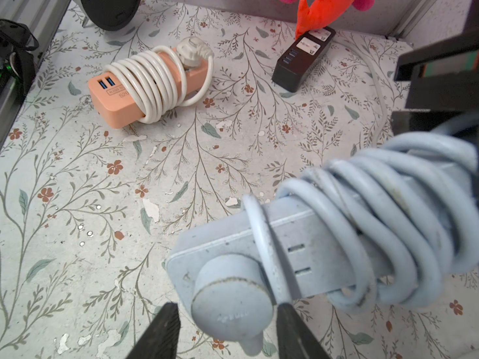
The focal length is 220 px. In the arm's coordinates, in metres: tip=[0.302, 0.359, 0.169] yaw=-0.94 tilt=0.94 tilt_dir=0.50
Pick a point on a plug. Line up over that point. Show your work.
Plug: pixel (231, 298)
Spot straight below the gripper: (228, 317)
Error right in the image: about 0.000 m
Error up in the image: about 0.006 m
Image right, in the arm's axes = (cos(yaw), sin(yaw)) = (cos(-0.94), sin(-0.94)) = (0.590, -0.808)
Image up, in the arm's axes = (-sin(yaw), cos(yaw)) = (0.808, 0.590)
Move = error right * image right + error up * image up = 0.000 * (0.590, -0.808) + 0.006 * (0.808, 0.590) = (0.005, 0.004) m
Target = tip + move = (0.302, 0.359) + (0.005, 0.004) = (0.307, 0.363) m
Distance to move = sqrt(0.005^2 + 0.004^2) = 0.006 m
Lined up to begin with (within 0.02 m)? 0.006 < 0.02, so yes
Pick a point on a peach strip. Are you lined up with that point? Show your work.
Peach strip: pixel (116, 98)
Spot straight below the gripper: (228, 317)
Error right in the image: about -0.116 m
Error up in the image: about 0.205 m
Image right, in the arm's axes = (cos(yaw), sin(yaw)) = (cos(-0.94), sin(-0.94)) = (0.590, -0.808)
Image up, in the arm's axes = (-sin(yaw), cos(yaw)) = (0.808, 0.590)
Move = error right * image right + error up * image up = -0.116 * (0.590, -0.808) + 0.205 * (0.808, 0.590) = (0.097, 0.215) m
Target = tip + move = (0.302, 0.359) + (0.097, 0.215) = (0.399, 0.574) m
Distance to move = sqrt(0.097^2 + 0.215^2) = 0.236 m
Lined up (within 0.02 m)? 0.236 >= 0.02, so no
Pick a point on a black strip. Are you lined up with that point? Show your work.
Black strip: pixel (299, 64)
Spot straight below the gripper: (228, 317)
Error right in the image: about 0.136 m
Error up in the image: about 0.342 m
Image right, in the arm's axes = (cos(yaw), sin(yaw)) = (cos(-0.94), sin(-0.94)) = (0.590, -0.808)
Image up, in the arm's axes = (-sin(yaw), cos(yaw)) = (0.808, 0.590)
Move = error right * image right + error up * image up = 0.136 * (0.590, -0.808) + 0.342 * (0.808, 0.590) = (0.357, 0.092) m
Target = tip + move = (0.302, 0.359) + (0.357, 0.092) = (0.659, 0.451) m
Distance to move = sqrt(0.357^2 + 0.092^2) = 0.369 m
Lined up (within 0.02 m)? 0.369 >= 0.02, so no
